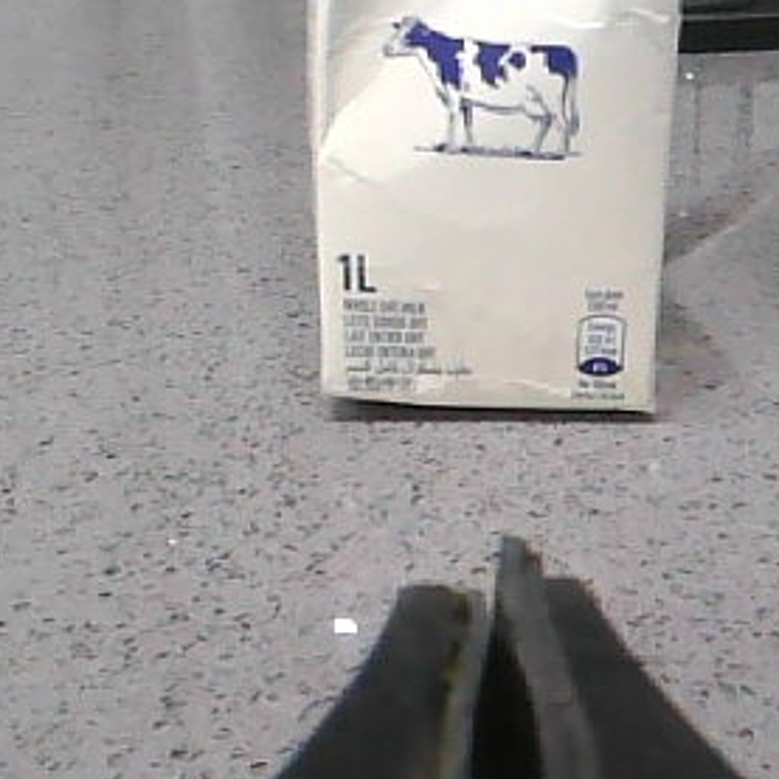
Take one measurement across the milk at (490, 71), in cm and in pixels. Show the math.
Physical size: about 7.1 cm
Opposite edges: (313, 66), (673, 77)
Size in pixels = sqrt((673 - 313)^2 + (77 - 66)^2) = 360 px
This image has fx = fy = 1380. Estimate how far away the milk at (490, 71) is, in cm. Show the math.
Distance = focal length * physical size / size in pixels = 1380 * 7.1 / 360 = 27.2 cm
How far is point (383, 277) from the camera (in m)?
0.288
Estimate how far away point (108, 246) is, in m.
0.405
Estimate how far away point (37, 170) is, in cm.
47.0
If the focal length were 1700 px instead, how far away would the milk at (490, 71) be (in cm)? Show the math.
Distance = focal length * physical size / size in pixels = 1700 * 7.1 / 360 = 33.5 cm
